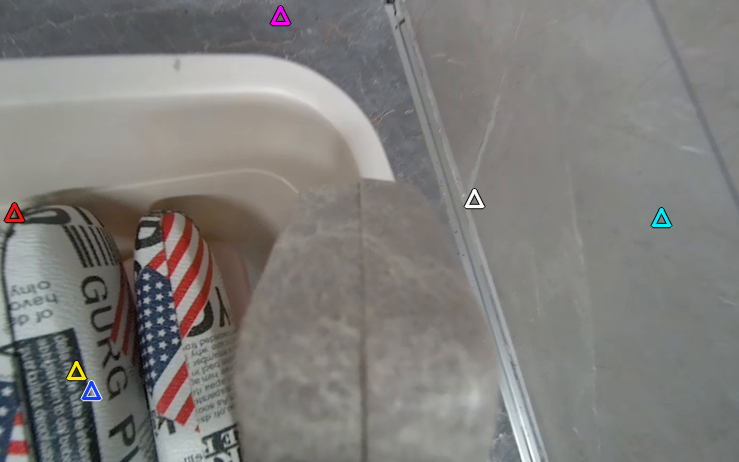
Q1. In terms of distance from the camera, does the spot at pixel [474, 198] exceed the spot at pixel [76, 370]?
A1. yep

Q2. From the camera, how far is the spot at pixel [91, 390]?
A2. Seen from the camera, the spot at pixel [91, 390] lies at a depth of 12 centimetres.

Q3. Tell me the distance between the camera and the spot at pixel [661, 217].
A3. The spot at pixel [661, 217] lies at roughly 27 centimetres from the camera.

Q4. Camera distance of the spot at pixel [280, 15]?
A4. The range from the camera to the spot at pixel [280, 15] is 34 centimetres.

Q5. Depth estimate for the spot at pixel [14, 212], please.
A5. The z-distance from the camera to the spot at pixel [14, 212] is 13 centimetres.

